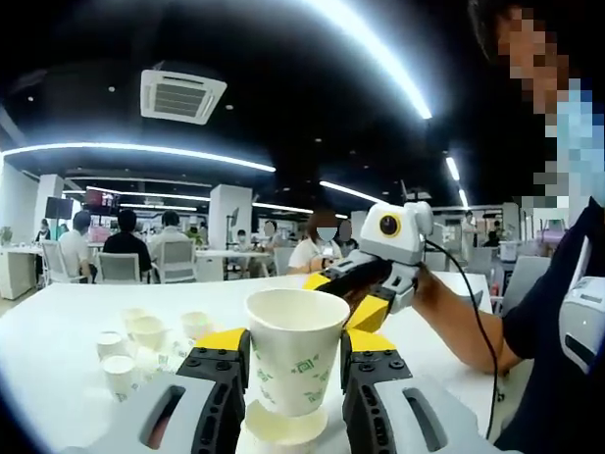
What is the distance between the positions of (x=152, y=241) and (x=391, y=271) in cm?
248.4

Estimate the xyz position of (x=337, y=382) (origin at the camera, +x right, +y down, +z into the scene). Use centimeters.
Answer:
(6.0, 25.6, 27.0)

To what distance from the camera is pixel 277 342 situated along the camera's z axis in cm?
9.7

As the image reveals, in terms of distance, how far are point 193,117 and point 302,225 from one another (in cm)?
367.8

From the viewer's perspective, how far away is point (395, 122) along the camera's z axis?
2499 millimetres

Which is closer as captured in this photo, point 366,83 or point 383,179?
point 366,83

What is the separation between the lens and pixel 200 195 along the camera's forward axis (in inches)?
204.18

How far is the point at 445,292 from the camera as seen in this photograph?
24.0 cm

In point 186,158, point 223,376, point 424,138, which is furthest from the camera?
point 186,158

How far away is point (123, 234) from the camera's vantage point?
58.51 inches

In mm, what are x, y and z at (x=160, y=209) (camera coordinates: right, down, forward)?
(-3879, -530, 4723)

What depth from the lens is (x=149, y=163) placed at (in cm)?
361.4

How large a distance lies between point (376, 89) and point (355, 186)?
3.48m

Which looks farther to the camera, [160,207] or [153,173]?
[160,207]

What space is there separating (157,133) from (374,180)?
470.4cm

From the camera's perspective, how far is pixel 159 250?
1916 mm

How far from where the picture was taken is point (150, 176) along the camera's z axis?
4.21m

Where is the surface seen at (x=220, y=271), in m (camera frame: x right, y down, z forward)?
(-1.164, 0.615, 2.732)

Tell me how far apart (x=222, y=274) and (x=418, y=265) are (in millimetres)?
2904

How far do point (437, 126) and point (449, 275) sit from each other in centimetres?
234.7

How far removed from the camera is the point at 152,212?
15.141 feet

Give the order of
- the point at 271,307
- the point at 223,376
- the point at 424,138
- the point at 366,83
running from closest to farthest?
the point at 223,376, the point at 271,307, the point at 366,83, the point at 424,138
